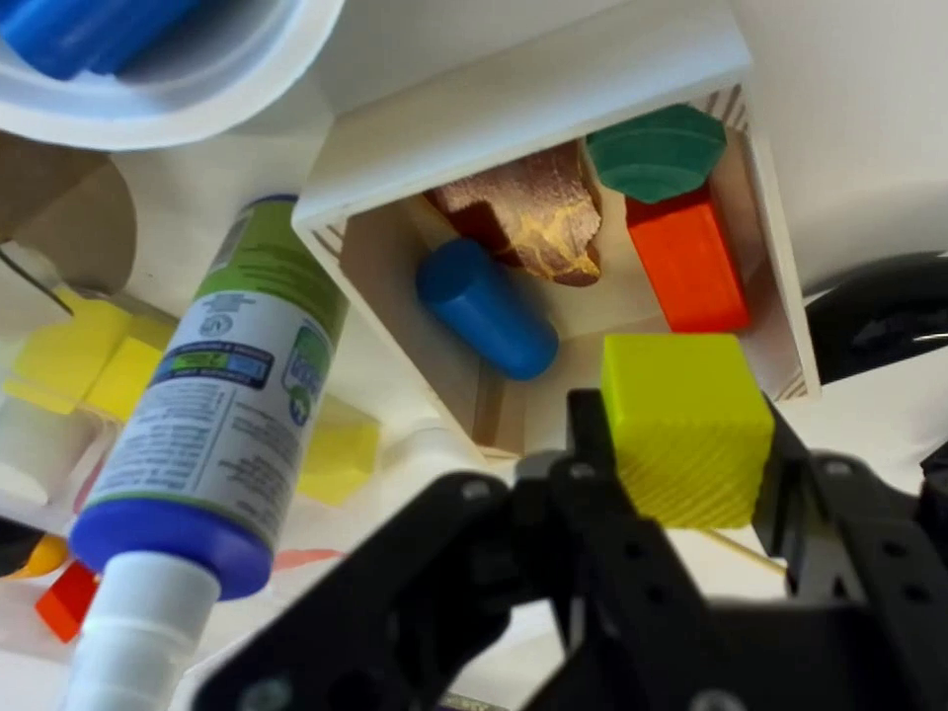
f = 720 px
(1) how wide the yellow block at (683,410) is? In centimetres, please.
Solution: That'd be about 3.2 centimeters.
(2) How far into the scene is the box at (527,95), counting from the camera? In centimetres, please.
Solution: Its depth is about 18.9 centimeters.
(3) Checking: how far is the blue cylinder at (487,308) from the yellow block at (683,410)? In centimetres, please.
Solution: About 11.4 centimeters.
(4) what is distance of the blue cylinder at (487,308) to the camera
In centimetres, please.
Solution: 24.5 centimeters.
(5) Which lies at the greater depth: the red block at (690,260) or the yellow block at (683,410)?
Solution: The more distant is the red block.
